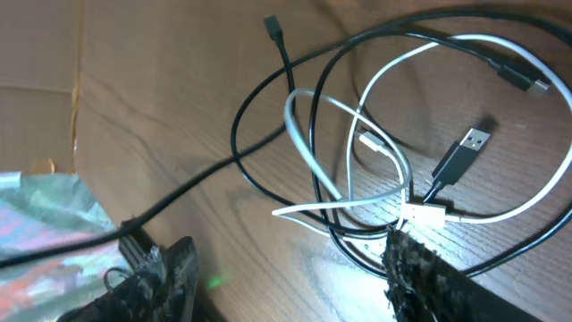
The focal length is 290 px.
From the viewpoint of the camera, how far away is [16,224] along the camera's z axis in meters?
0.728

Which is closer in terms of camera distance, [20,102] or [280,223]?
[280,223]

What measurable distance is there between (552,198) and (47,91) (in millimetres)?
861

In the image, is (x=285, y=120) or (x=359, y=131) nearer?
(x=359, y=131)

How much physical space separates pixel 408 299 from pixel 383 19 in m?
0.197

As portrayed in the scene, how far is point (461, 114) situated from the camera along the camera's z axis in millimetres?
186

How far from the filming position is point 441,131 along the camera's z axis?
0.194 metres

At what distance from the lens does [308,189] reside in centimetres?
26.8

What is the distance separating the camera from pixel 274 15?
11.06 inches

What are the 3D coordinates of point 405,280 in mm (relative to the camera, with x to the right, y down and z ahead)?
(38, 38, 90)

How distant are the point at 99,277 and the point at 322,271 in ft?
3.253

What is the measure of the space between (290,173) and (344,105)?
8.2cm

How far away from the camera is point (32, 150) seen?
2.237 ft

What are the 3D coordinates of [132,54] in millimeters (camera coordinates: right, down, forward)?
(-254, -178, 486)

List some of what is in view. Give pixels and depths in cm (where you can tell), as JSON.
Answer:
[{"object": "white cord", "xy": [424, 215]}, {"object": "USB plug", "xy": [473, 141], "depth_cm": 18.1}]

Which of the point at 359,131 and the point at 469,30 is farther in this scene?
the point at 359,131

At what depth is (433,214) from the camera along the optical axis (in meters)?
0.198

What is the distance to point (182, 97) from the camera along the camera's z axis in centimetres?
39.5
